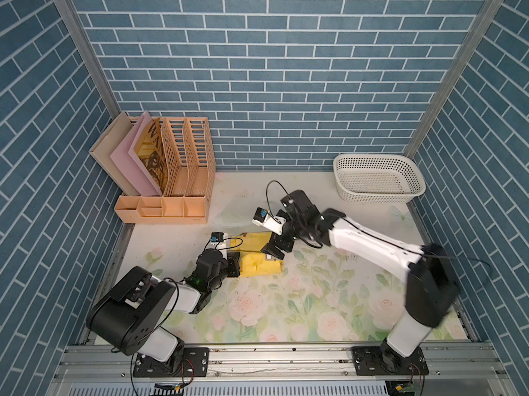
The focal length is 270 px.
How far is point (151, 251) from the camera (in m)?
0.976
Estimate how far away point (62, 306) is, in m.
0.756
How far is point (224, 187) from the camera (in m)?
1.166
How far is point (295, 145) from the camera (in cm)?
116.2
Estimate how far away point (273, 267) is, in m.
0.884
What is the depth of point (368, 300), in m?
0.867
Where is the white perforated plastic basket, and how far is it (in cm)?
(365, 177), 121.5 cm
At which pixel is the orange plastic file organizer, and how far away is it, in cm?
(189, 194), 108.5 cm
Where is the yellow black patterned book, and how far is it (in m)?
(150, 148), 1.006 m
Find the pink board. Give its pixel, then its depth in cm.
(127, 157), 87.7 cm
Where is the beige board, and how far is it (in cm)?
(102, 151), 88.3 cm
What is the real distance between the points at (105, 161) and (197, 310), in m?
0.584
